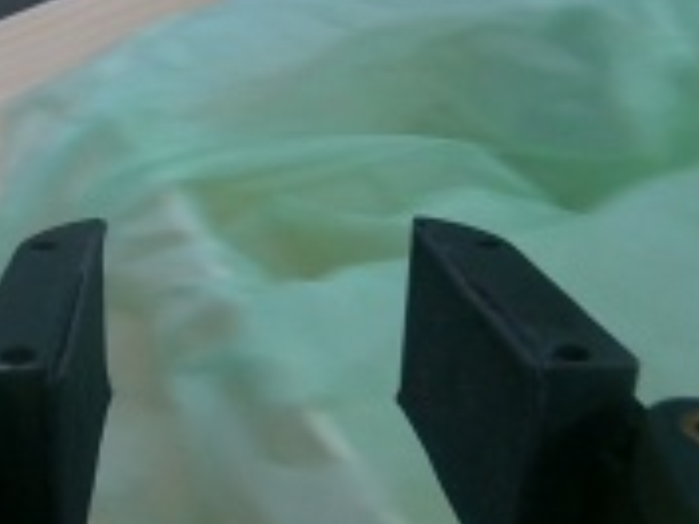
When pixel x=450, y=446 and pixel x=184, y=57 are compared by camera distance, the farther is pixel x=184, y=57.
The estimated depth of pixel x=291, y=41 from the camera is 18.2 cm.
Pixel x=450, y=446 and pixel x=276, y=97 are 10.5 cm apart.
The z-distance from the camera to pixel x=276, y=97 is 18.0 cm.
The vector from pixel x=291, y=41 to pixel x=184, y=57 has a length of 2.3 cm.
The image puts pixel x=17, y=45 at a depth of 40.2 cm.
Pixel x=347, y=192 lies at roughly 19.2 cm from the camera.
